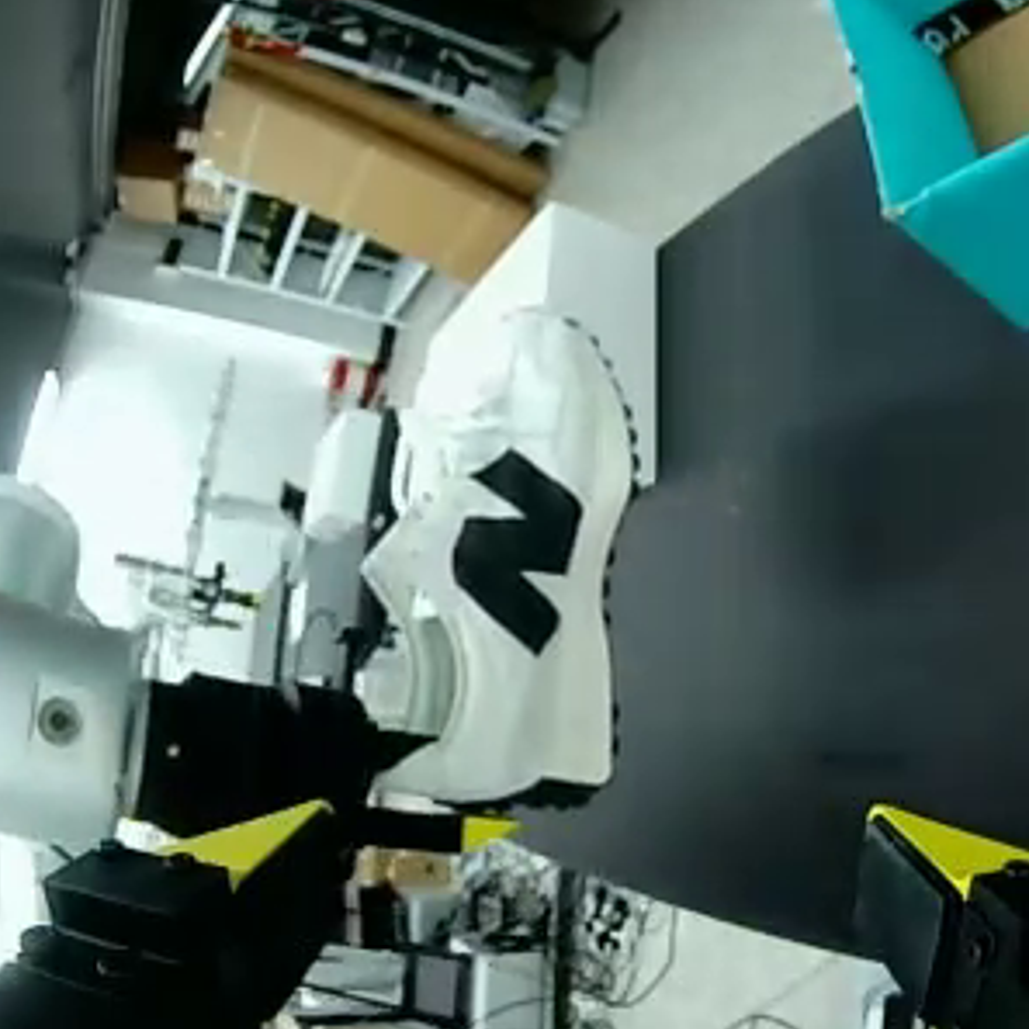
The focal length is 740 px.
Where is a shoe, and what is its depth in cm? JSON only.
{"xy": [511, 472], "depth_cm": 38.1}
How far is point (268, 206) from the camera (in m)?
4.15
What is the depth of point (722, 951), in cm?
152.4
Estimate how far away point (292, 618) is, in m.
2.52
